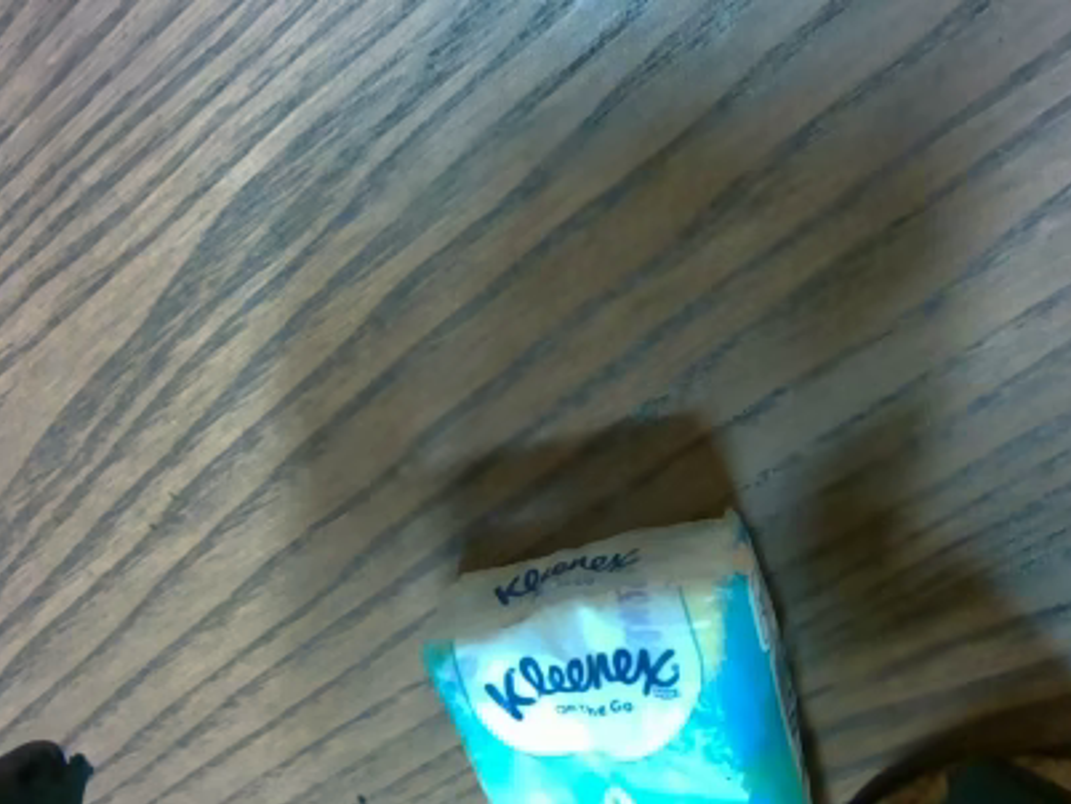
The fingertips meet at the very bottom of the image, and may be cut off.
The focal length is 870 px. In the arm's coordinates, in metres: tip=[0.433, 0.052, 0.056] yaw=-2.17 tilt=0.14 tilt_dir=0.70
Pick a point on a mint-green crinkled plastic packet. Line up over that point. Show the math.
Mint-green crinkled plastic packet: pixel (603, 661)
Going straight down, the gripper lands at: (566, 616)
Gap right in the picture ≈ 0.005 m
Gap up in the picture ≈ -0.006 m
Picture right, in the arm's axes = (cos(yaw), sin(yaw)) = (cos(-2.17), sin(-2.17)) = (-0.564, -0.826)
Picture up, in the arm's axes = (-sin(yaw), cos(yaw)) = (0.826, -0.564)
Move = gap right × picture right + gap up × picture up = 0.005 × (-0.564, -0.826) + (-0.006) × (0.826, -0.564) = (-0.008, -0.001) m
Target = tip + move = (0.433, 0.052) + (-0.008, -0.001) = (0.425, 0.051) m
Length of the move = √((-0.008)² + (-0.001)²) = 0.008 m
Lined up already (within 0.02 m)? 0.008 < 0.02, so yes
